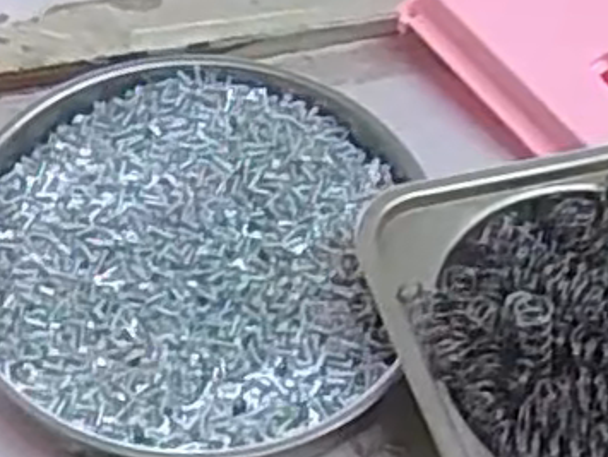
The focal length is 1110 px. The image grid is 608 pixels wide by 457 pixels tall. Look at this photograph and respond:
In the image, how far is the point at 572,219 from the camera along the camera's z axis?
29.9 centimetres

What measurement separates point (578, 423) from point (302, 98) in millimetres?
136

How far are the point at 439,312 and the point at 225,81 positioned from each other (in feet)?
0.37

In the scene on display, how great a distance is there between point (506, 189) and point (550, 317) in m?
0.04

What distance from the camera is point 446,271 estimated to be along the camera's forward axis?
0.29m

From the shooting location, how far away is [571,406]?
10.34 inches

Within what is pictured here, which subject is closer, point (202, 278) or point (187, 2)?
point (202, 278)

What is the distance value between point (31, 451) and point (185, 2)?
0.17m

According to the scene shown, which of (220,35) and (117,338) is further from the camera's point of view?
(220,35)

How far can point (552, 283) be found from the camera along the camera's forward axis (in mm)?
284

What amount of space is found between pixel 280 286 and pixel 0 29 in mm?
143

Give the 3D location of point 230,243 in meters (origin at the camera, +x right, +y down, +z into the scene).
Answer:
(-0.021, 0.004, 0.320)

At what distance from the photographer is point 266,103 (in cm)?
34.4

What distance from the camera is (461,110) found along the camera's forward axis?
0.37m

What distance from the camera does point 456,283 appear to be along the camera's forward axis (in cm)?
28.7

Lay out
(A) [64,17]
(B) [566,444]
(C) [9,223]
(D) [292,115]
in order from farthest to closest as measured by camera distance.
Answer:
(A) [64,17] > (D) [292,115] > (C) [9,223] > (B) [566,444]

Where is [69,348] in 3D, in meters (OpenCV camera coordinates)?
(-0.062, 0.032, 0.293)

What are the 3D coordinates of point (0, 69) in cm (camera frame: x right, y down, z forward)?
(-10.2, -5.3, 36.5)

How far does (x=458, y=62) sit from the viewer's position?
14.62 inches

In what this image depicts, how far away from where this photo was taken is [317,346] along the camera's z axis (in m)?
0.30

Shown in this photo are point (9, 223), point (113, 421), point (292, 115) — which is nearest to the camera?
point (113, 421)

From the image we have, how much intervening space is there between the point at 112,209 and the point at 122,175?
0.01 m

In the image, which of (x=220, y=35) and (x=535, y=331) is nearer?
(x=535, y=331)
